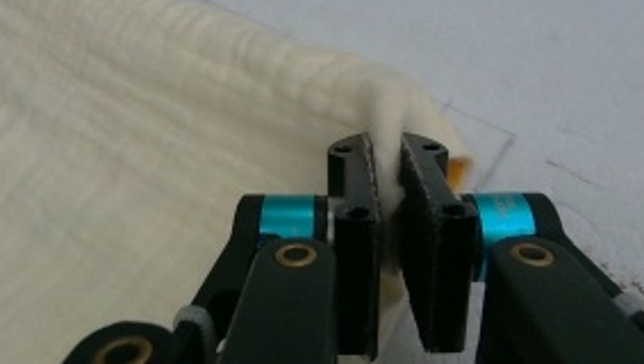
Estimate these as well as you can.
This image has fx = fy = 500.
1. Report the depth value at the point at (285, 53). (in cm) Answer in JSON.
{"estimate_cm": 13.0}
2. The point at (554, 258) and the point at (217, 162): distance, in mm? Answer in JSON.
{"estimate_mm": 83}
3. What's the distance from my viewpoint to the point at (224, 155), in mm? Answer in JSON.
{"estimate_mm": 126}
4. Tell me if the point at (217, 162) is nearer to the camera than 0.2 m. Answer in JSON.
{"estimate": true}
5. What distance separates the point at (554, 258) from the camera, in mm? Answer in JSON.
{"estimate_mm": 68}
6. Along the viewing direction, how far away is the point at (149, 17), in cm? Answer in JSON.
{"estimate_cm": 15.9}
